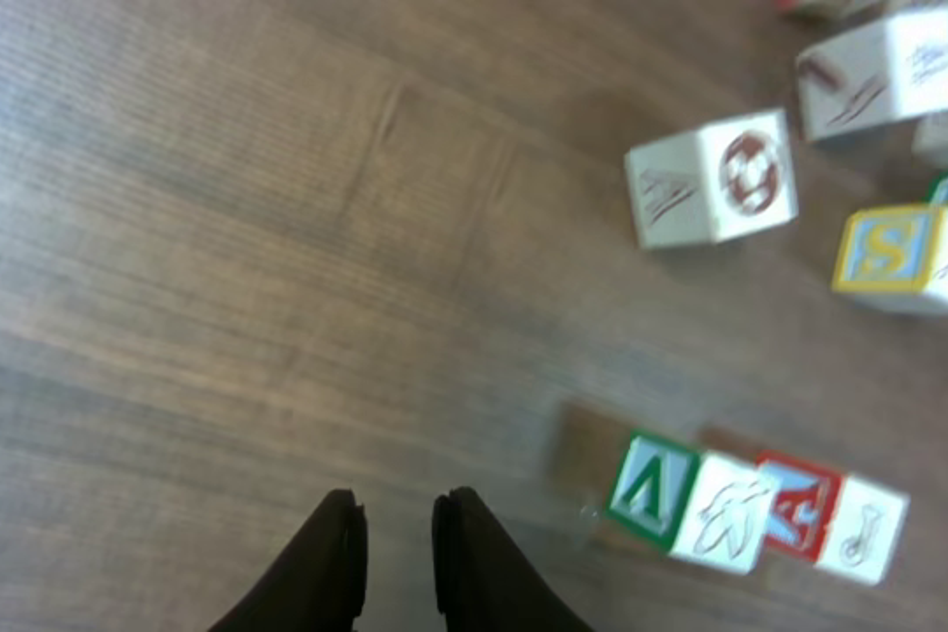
Question: To slide the J-marked cube at pixel x=711, y=186 toward the centre of the photo, which side of it should you push on, right or left?
Answer: right

Question: If this photo were turned upside down, which would then appear higher in it: the white cube at pixel x=724, y=529 or the J-marked cube at pixel x=711, y=186?
Answer: the white cube

